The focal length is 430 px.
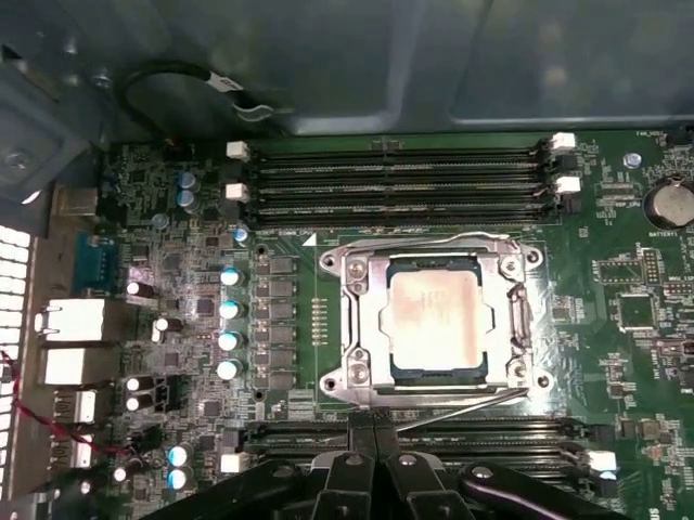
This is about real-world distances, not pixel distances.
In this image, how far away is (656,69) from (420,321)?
0.136 metres

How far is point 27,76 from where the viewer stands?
0.132 m

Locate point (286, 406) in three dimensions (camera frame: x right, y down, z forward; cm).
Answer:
(-2.6, 6.3, 19.1)

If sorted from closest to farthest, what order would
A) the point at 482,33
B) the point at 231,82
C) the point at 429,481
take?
the point at 429,481
the point at 482,33
the point at 231,82

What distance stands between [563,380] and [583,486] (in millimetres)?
42

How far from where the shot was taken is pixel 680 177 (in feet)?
0.667

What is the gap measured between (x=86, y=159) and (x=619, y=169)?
25.4 centimetres

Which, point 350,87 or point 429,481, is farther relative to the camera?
point 350,87

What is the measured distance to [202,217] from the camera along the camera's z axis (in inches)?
8.14

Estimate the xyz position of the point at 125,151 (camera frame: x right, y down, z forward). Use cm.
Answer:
(-11.0, -5.7, 21.4)

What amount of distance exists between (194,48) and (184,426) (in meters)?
0.155

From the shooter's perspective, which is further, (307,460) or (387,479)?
(307,460)

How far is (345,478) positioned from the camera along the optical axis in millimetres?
100

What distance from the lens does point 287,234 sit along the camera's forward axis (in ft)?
0.669

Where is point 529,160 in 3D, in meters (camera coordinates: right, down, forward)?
(0.087, -0.049, 0.203)

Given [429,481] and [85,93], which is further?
[85,93]

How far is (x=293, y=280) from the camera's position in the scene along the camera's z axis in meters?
0.199

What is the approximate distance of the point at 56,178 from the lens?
0.593 ft

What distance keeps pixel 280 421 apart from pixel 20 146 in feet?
0.464

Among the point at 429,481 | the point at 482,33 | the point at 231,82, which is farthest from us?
the point at 231,82

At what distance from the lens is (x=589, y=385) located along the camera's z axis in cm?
18.9

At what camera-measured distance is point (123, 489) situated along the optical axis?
0.612 feet

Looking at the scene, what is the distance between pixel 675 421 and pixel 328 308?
0.159 metres
